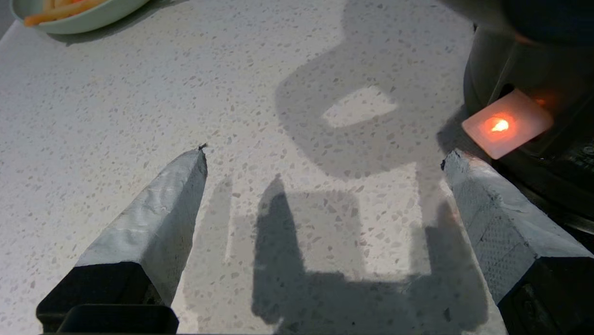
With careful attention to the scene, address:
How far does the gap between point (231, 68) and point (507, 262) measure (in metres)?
0.206

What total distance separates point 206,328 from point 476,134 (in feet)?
0.475

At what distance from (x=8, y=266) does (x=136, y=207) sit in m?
0.172

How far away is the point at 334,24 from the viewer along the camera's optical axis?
228 mm

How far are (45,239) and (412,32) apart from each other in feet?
0.896

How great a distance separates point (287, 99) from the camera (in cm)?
20.5

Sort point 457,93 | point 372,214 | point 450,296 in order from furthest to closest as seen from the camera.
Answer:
point 457,93
point 372,214
point 450,296

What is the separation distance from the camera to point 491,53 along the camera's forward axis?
0.121 metres

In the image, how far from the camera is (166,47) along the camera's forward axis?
267 millimetres

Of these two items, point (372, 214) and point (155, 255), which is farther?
point (372, 214)

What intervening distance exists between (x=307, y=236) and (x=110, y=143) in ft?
0.541

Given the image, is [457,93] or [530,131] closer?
[530,131]

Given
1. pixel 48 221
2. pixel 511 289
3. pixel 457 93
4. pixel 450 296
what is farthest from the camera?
pixel 48 221

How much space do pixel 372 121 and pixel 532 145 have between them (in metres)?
0.082

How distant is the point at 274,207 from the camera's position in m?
0.171

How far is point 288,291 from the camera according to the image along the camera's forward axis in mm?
148

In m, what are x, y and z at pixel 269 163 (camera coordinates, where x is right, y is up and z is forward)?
(-0.016, 0.002, 0.185)

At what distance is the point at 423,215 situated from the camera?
0.149 meters

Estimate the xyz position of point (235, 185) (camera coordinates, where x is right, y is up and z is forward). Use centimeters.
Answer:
(-3.6, -1.1, 18.4)

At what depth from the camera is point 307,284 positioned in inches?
5.81

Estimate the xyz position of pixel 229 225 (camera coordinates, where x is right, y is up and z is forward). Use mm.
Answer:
(-37, -32, 172)

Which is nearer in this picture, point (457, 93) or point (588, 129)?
point (588, 129)

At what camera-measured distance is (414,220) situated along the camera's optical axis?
149 millimetres
